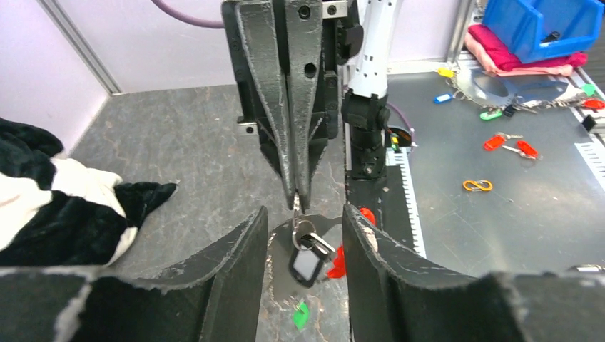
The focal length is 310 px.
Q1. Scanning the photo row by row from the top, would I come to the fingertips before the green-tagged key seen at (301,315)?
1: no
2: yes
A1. 2

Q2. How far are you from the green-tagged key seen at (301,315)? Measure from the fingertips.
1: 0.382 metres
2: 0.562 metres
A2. 1

